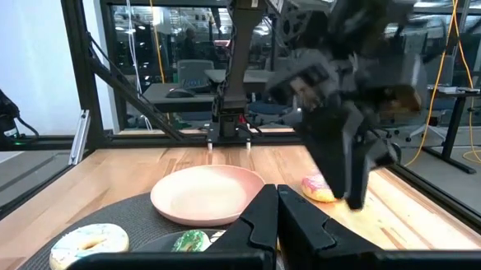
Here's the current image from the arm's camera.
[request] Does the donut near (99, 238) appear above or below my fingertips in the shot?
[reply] Below.
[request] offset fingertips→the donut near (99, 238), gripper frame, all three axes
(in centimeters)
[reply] Left 20.3 centimetres, down 16.6 centimetres, forward 17.7 centimetres.
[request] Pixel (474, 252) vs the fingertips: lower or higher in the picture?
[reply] Lower.
